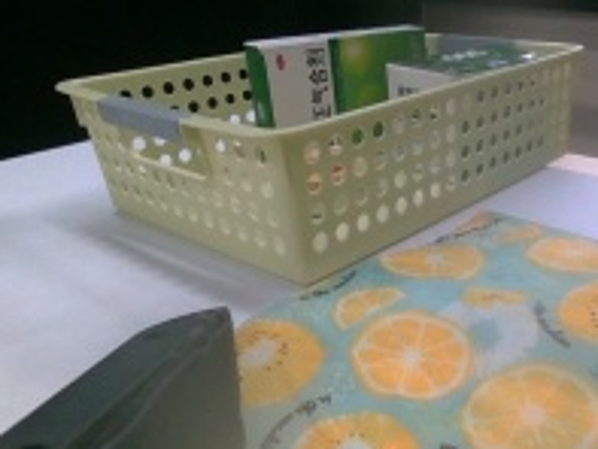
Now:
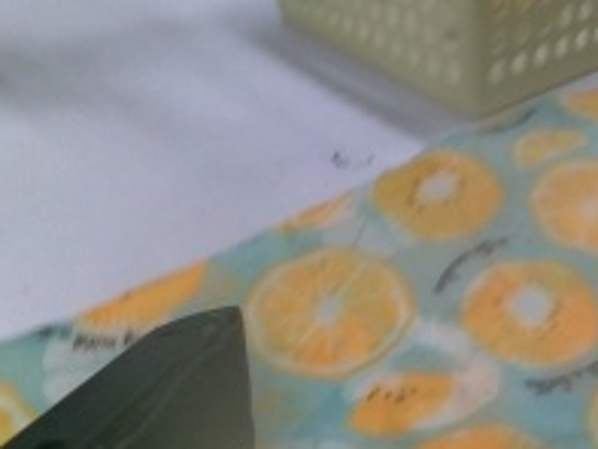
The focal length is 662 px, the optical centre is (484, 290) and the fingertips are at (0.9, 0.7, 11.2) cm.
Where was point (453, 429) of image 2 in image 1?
out of view
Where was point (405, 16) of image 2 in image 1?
[229, 199]
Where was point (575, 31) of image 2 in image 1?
[393, 199]
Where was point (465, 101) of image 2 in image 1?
[295, 270]
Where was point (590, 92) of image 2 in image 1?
[410, 250]
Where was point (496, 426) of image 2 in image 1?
out of view
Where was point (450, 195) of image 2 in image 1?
[273, 361]
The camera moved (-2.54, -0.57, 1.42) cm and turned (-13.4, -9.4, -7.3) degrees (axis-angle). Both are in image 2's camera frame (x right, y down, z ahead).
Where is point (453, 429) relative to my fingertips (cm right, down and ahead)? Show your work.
Match in image 1: out of view, so can't triangulate
Depth by eye ≈ 18.1 cm
Right of the camera = (x − centre x) × depth ÷ focal length = (453 − 484) × 18.1 ÷ 662 = -0.8 cm
Down from the camera = (y − centre y) × depth ÷ focal length = (429 − 290) × 18.1 ÷ 662 = 3.8 cm
Offset = (right, down, depth) − fingertips = (-0.8, 3.8, 18.1) − (0.9, 0.7, 11.2) = (-1.7, 3.1, 6.9) cm
Would closing now pinch that exact spot? no
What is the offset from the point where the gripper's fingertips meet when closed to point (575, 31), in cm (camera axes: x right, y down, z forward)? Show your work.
Match in image 1: (393, 199)
Lens distortion: small
Without the rotation = (393, 199) rotated by (13.4, 9.4, 7.3) degrees = (523, 30)
Shift in x = 523 − 575 = -52 px
Pixels from centre = 523 − 484 = 39 px
Depth = (focal length × move right − pixels from centre × move ahead) ÷ shift = (662 × (-2.54) − 39 × 1.42) ÷ (-52) = (-1681.48 − 55.38) ÷ (-52) = -1736.86 ÷ (-52) = 33.4 cm
Right of the camera = (x − centre x) × depth ÷ focal length = (575 − 484) × 33.4 ÷ 662 = 4.6 cm
Down from the camera = (y − centre y) × depth ÷ focal length = (31 − 290) × 33.4 ÷ 662 = -13.1 cm
Offset = (right, down, depth) − fingertips = (4.6, -13.1, 33.4) − (0.9, 0.7, 11.2) = (3.7, -13.8, 22.2) cm
Would closing now pinch that exact spot? no
